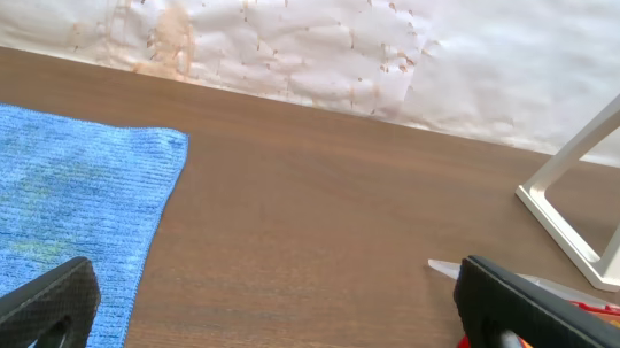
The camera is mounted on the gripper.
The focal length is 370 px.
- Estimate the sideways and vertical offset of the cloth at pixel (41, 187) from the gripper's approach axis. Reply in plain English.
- You'd move 21.7 cm to the left and 11.2 cm down.
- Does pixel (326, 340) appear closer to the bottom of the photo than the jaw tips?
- Yes.
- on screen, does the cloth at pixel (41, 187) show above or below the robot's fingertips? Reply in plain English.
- The cloth at pixel (41, 187) appears above the robot's fingertips in the image.
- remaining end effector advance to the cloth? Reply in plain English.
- About 19.6 cm along the axis.
